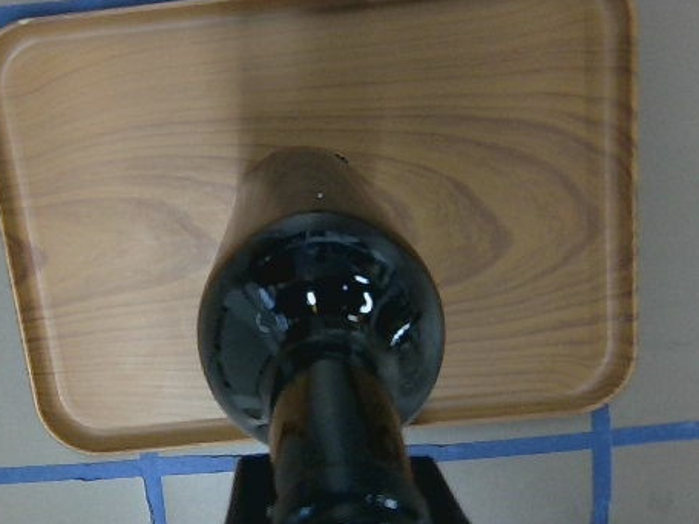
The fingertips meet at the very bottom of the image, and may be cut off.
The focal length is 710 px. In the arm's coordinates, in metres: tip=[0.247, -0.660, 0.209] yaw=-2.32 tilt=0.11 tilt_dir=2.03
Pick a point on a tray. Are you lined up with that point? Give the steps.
Tray: pixel (471, 89)
Where the gripper would land: (319, 276)
Offset right in the image: about 0.072 m
Offset up in the image: about 0.093 m
Image right, in the arm's axes = (cos(yaw), sin(yaw)) = (cos(-2.32), sin(-2.32)) = (-0.681, -0.732)
Image up, in the arm's axes = (-sin(yaw), cos(yaw)) = (0.732, -0.681)
Move = offset right * image right + offset up * image up = 0.072 * (-0.681, -0.732) + 0.093 * (0.732, -0.681) = (0.019, -0.116) m
Target = tip + move = (0.247, -0.660) + (0.019, -0.116) = (0.266, -0.776) m
Length of the move = sqrt(0.019^2 + (-0.116)^2) = 0.118 m
Lined up (within 0.02 m)? 0.118 >= 0.02, so no
